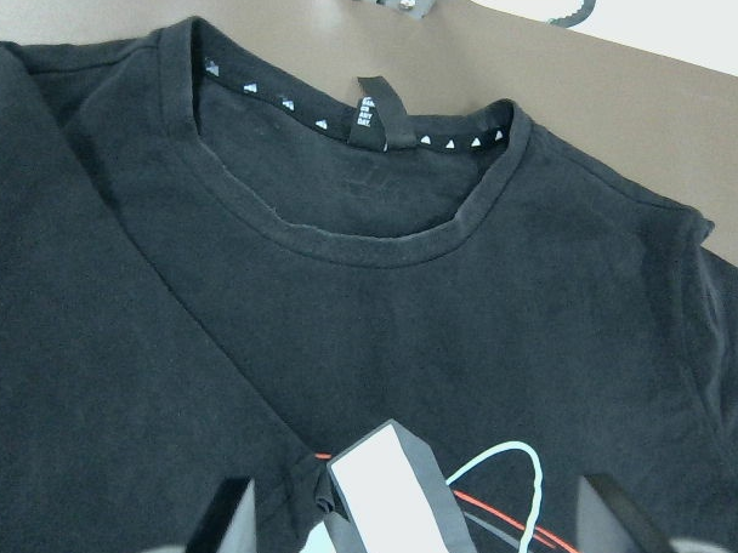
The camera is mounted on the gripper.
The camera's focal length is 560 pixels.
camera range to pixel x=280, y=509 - 22.1 centimetres.
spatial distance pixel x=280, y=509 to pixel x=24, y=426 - 10.0 centimetres.
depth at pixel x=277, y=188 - 28.1 centimetres.
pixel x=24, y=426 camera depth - 20.5 centimetres.
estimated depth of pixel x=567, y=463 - 28.2 centimetres.
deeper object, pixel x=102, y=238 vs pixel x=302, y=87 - Pixel x=302, y=87.
